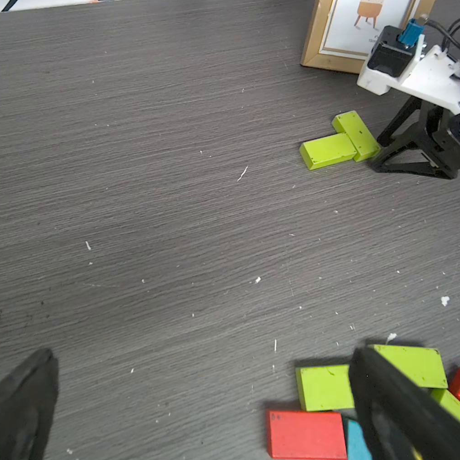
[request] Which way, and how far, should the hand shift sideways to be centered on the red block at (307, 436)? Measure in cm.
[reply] For the red block at (307, 436): 8.5 cm right.
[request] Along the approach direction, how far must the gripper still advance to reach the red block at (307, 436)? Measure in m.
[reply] Around 0.072 m forward.
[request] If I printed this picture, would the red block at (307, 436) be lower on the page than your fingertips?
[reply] Yes.
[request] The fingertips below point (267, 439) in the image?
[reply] No.
